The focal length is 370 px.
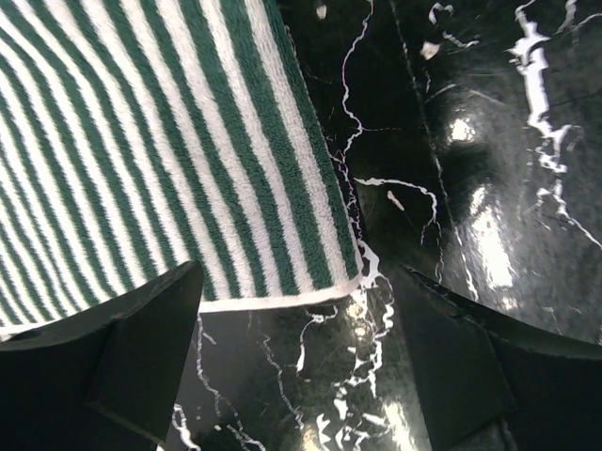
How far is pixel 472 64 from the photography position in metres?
0.148

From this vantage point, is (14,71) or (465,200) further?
(14,71)

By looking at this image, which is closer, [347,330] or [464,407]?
[464,407]

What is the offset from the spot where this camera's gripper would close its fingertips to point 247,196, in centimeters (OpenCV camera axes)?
(-2.4, -3.4, 2.2)

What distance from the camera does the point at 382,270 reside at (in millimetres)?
184

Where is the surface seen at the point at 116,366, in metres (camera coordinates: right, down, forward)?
(-0.042, 0.031, 0.081)

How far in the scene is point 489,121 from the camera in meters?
0.152

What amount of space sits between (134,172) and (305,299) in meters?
0.108

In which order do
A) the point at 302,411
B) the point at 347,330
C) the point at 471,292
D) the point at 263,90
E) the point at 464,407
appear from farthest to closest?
the point at 302,411 > the point at 347,330 > the point at 471,292 > the point at 263,90 > the point at 464,407

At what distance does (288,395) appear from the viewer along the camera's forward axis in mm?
224

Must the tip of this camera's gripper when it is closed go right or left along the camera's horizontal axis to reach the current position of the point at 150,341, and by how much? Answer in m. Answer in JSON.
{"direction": "left", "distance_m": 0.040}

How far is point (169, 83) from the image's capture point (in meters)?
0.164

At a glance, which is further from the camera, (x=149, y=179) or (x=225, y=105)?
(x=149, y=179)

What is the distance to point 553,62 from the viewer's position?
0.140 meters

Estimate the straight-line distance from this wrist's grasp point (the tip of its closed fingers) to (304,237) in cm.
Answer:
2.3

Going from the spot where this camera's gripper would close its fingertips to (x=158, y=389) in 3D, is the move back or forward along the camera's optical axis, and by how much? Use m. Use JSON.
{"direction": "back", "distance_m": 0.044}

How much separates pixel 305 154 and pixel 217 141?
0.041 m

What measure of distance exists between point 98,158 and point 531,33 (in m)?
0.205

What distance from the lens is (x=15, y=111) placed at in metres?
0.193

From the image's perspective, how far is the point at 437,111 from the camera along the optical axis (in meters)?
0.156

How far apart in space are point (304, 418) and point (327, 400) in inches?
0.90

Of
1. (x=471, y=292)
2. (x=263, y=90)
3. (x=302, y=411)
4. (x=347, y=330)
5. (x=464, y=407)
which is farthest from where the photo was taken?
(x=302, y=411)

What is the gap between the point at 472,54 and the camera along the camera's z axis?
0.147m

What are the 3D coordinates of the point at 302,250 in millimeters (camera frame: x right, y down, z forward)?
(0, 10, 168)

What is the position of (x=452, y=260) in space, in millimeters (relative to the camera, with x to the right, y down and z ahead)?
(71, 15, 173)

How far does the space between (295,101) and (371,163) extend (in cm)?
4.5

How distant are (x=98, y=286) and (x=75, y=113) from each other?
0.097m
